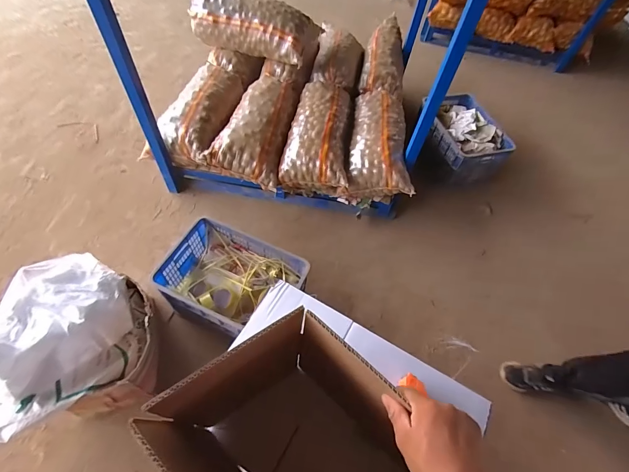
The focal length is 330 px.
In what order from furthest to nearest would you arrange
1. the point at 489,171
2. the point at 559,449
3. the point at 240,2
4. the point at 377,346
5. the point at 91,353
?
1. the point at 489,171
2. the point at 240,2
3. the point at 559,449
4. the point at 91,353
5. the point at 377,346

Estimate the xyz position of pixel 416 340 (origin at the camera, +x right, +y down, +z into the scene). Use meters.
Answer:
(0.458, 0.466, 1.473)

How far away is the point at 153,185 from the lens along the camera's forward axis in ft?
6.068

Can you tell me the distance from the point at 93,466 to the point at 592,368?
5.791 ft

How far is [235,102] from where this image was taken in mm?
1811

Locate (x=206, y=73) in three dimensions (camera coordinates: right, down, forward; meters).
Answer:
(-0.597, -0.895, 1.814)

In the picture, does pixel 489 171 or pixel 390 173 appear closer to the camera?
pixel 390 173

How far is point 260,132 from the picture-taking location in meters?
1.594

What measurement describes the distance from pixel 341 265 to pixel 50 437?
52.04 inches

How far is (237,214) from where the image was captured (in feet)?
5.732

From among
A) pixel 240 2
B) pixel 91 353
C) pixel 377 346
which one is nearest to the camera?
pixel 377 346

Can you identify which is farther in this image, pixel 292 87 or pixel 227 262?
pixel 292 87

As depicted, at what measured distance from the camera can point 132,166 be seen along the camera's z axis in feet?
6.259

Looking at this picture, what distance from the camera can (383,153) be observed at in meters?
1.557

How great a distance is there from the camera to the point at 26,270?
1125 mm

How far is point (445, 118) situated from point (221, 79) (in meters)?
1.373

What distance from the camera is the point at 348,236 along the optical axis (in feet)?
5.713

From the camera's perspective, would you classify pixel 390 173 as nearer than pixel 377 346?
No

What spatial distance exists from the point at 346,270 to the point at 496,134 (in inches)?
47.47

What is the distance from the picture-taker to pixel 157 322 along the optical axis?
1.420 m

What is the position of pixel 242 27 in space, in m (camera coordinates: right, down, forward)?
(-0.386, -1.130, 1.780)

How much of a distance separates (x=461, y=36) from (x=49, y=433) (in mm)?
2018

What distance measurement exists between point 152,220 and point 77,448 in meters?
1.024
